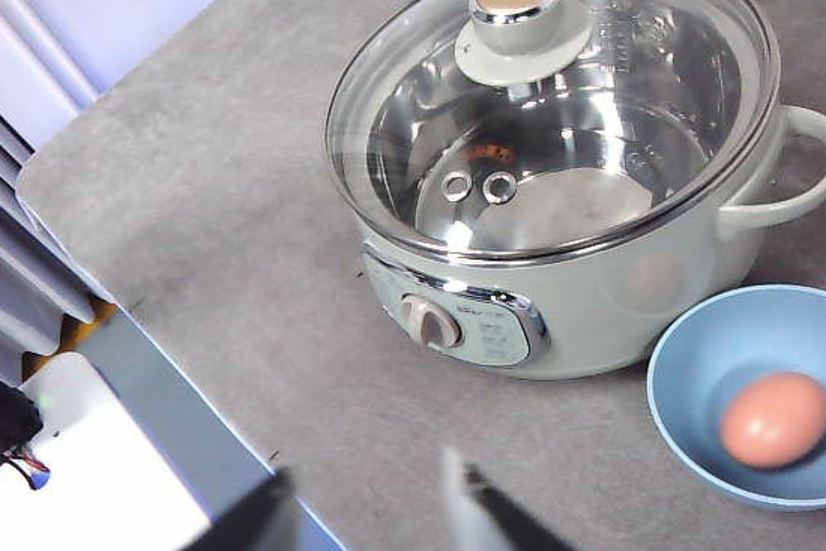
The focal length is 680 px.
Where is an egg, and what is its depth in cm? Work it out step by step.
Position in the image: (777, 419)
Opposite edges: (736, 460), (815, 381)
Size in the image = √((815 - 736)² + (460 - 381)²) = 112 px
Physical size ≈ 5.6 cm
Depth = focal length × physical size / size in the image = 680 × 5.6 / 112 = 34.0 cm
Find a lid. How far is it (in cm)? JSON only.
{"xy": [490, 170], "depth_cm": 47.6}
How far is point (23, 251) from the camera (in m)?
1.591
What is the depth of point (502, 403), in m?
0.435
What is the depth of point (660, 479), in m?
0.379
